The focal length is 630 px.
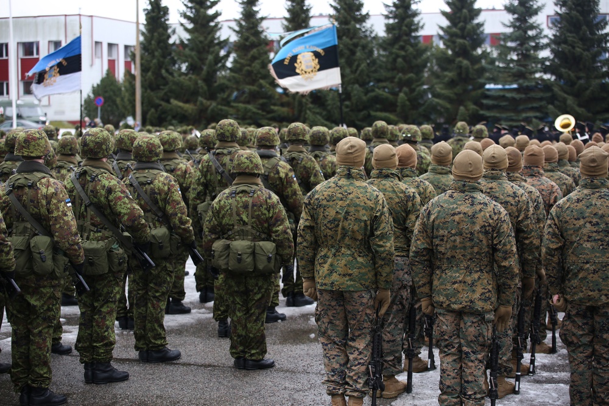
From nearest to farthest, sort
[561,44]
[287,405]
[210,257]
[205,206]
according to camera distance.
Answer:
1. [287,405]
2. [210,257]
3. [205,206]
4. [561,44]

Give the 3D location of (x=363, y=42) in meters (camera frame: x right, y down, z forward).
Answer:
(2.84, -7.69, 30.30)

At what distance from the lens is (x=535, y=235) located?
18.1 ft

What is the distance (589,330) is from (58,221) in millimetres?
4686

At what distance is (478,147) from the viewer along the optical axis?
7.04m

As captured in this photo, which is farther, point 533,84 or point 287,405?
point 533,84

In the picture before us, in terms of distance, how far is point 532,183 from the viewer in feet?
23.9

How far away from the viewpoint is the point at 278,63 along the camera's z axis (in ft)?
43.8

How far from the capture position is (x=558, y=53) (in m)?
29.3

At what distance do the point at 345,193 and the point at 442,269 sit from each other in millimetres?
1016

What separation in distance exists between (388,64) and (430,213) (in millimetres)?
25932

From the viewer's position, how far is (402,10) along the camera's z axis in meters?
29.3

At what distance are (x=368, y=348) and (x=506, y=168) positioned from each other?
8.35 ft

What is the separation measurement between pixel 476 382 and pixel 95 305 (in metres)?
3.68

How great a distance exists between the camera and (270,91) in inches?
1219

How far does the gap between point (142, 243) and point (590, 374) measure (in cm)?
440

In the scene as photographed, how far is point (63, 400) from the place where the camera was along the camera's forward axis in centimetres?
579

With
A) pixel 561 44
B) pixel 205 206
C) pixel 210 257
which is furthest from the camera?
pixel 561 44

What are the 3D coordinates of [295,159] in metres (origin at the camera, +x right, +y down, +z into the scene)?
(-0.13, -0.63, 9.23)

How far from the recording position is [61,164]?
9148 mm

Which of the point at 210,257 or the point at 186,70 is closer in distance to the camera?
the point at 210,257

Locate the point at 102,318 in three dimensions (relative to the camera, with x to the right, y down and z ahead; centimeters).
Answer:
(-199, 114, 623)

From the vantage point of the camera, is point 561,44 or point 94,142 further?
point 561,44
